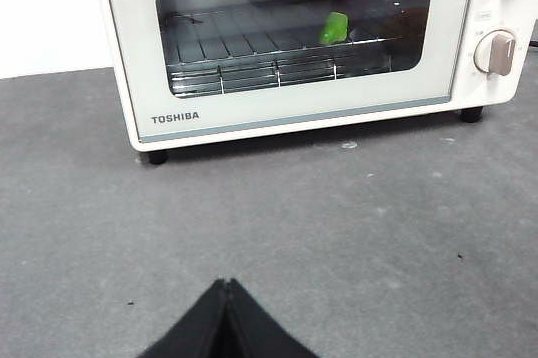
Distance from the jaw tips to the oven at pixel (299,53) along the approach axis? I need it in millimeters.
302mm
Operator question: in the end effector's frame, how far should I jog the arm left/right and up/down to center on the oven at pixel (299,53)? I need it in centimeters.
Right 6.2cm / up 5.4cm
